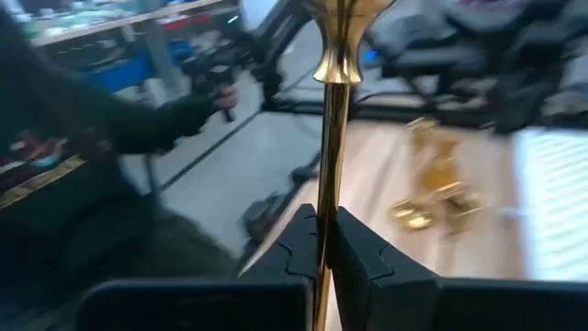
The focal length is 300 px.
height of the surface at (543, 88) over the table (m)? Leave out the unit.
0.174
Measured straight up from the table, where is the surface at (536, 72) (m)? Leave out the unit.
0.191
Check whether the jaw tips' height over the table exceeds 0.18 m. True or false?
True
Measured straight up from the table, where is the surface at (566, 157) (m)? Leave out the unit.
0.140
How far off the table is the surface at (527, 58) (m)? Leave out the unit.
0.207
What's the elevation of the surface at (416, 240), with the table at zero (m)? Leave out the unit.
0.000
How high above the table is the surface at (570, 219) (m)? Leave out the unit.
0.141
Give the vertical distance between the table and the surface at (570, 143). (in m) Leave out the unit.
0.140
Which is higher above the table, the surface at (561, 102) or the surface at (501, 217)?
surface at (561, 102)
